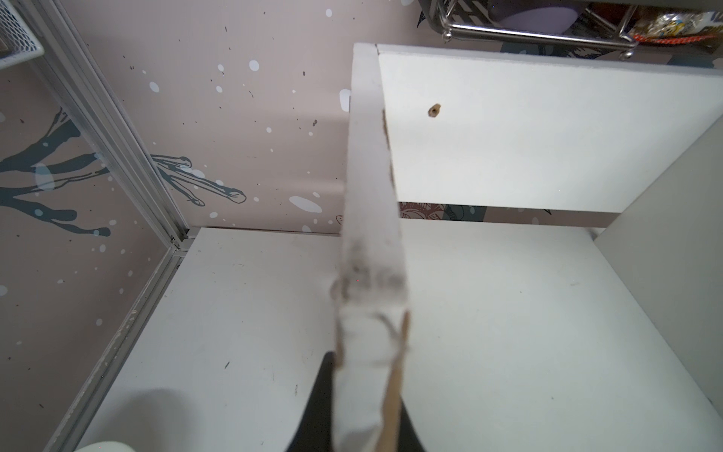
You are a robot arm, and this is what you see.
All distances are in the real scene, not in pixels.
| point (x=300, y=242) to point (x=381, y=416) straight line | 457 mm |
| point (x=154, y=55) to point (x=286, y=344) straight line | 408 mm |
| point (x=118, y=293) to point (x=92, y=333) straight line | 61 mm |
